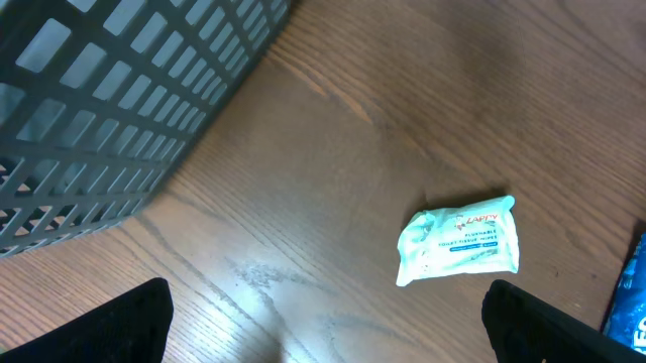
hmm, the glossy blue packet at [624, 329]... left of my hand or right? right
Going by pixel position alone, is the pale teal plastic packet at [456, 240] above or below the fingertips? Above
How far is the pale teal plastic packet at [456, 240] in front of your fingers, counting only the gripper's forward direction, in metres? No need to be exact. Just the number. 0.21
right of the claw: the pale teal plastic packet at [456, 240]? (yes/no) Yes
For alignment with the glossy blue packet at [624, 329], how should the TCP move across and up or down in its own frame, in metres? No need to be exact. 0.32 right; 0.22 down
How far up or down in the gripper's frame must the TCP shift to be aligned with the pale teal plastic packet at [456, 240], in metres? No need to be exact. 0.13 down
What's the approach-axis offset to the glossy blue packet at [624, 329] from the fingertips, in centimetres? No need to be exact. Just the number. 17
